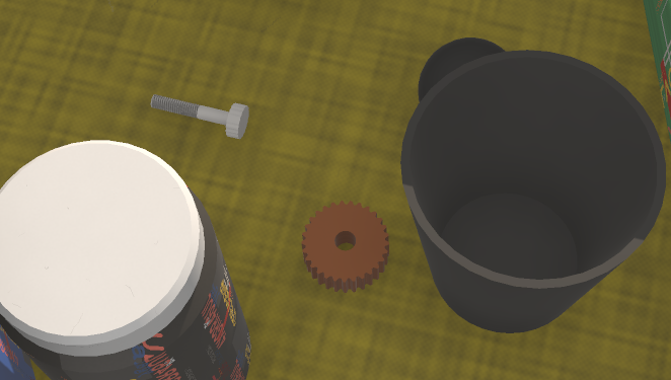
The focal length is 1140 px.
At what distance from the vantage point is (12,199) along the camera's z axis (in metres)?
0.340

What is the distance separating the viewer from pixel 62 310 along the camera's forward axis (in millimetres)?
325

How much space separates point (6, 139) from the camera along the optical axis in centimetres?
49.1

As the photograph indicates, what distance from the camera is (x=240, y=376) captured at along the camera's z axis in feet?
1.398

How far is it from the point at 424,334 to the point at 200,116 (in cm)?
13.2

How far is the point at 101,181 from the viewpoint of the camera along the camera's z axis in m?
0.341

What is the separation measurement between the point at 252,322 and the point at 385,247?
2.37 inches

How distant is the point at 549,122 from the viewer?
1.388 feet

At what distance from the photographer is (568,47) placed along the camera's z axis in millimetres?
500

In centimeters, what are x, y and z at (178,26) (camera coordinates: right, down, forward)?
(-7.0, -7.3, 51.1)

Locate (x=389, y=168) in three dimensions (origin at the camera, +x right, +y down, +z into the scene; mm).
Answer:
(23, -9, 478)

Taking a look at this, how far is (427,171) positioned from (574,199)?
0.069m

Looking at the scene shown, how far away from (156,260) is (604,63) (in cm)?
24.8

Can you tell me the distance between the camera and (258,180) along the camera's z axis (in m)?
0.478
